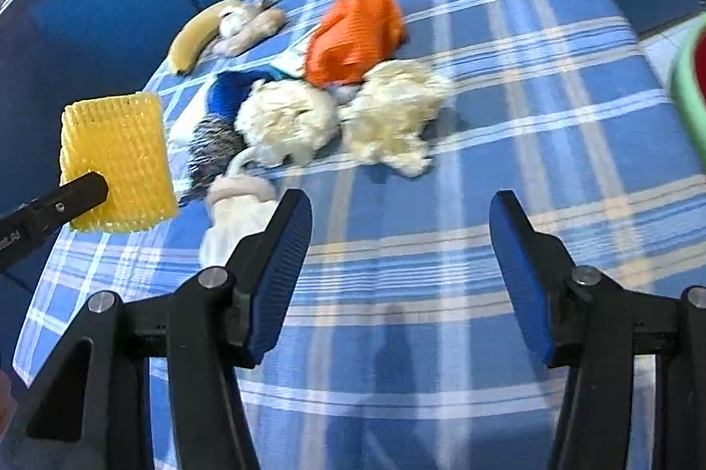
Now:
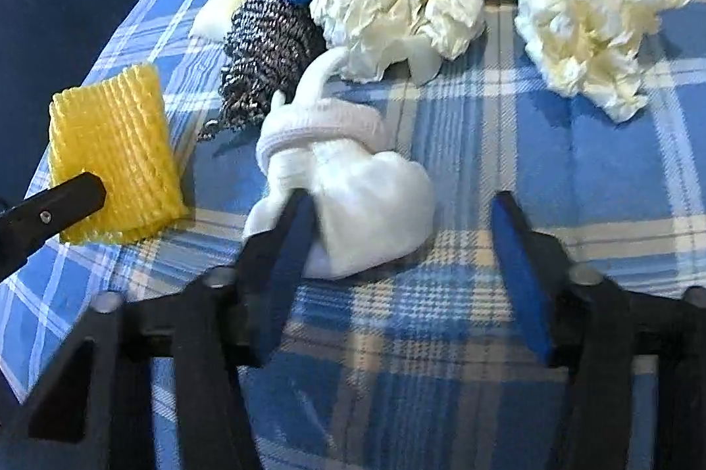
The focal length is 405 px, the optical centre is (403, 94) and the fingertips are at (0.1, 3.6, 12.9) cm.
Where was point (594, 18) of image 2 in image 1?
[382, 117]
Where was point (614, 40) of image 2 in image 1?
[397, 128]
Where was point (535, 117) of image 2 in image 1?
[364, 179]
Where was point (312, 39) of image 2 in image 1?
[239, 143]
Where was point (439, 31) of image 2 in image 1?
[305, 134]
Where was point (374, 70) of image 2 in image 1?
[277, 160]
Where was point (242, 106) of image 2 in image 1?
[202, 185]
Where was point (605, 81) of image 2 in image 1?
[399, 153]
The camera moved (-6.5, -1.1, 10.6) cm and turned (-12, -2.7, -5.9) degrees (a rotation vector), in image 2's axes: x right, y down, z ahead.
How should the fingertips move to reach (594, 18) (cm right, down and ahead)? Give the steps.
In image 1: (382, 117)
Lens distortion: too large to triangulate
Depth by eye ≈ 12.0 cm
Right of the camera ≈ 6.2 cm
Down from the camera ≈ -2.5 cm
Offset = (right, down, depth) − fingertips = (6.2, -2.5, 12.0) − (0.1, 3.6, 12.9) = (6.1, -6.1, -0.9) cm
Between the fingers? no
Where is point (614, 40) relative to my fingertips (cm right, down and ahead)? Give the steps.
In image 1: (397, 128)
Lens distortion: too large to triangulate
Depth by eye ≈ 12.6 cm
Right of the camera ≈ 7.3 cm
Down from the camera ≈ -1.9 cm
Offset = (right, down, depth) − fingertips = (7.3, -1.9, 12.6) − (0.1, 3.6, 12.9) = (7.2, -5.5, -0.3) cm
Between the fingers? no
